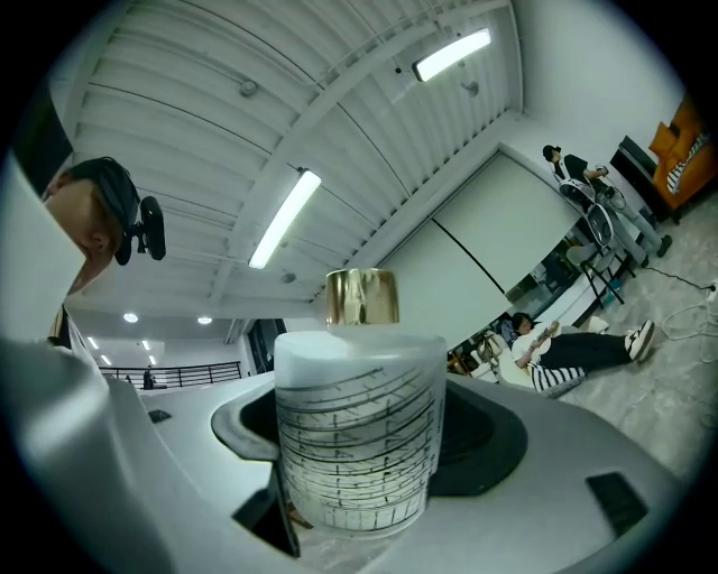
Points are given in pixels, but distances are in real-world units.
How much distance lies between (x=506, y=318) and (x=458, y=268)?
3.257 feet

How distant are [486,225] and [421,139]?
1.50m

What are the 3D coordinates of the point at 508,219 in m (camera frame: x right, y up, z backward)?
(2.096, 0.993, -1.876)

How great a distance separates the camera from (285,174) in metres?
1.39

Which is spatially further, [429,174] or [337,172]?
[429,174]

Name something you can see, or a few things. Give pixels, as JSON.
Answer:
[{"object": "gold cap", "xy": [361, 297]}, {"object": "container", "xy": [358, 442]}]

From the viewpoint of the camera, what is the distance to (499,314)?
74.24 inches

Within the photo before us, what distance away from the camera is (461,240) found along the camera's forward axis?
2.28 m

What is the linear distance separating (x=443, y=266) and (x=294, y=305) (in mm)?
2858

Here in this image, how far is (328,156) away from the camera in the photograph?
4.766 ft

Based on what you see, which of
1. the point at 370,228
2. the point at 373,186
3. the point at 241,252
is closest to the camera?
the point at 241,252

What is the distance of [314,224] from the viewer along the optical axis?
209.9 cm

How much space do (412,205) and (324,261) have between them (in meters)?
1.71

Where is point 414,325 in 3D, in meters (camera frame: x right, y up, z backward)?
(0.821, -0.596, -2.578)

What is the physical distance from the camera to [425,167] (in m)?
2.12

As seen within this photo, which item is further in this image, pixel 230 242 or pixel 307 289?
pixel 307 289

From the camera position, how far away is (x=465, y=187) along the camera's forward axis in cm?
227.3

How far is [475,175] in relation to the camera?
7.113 feet
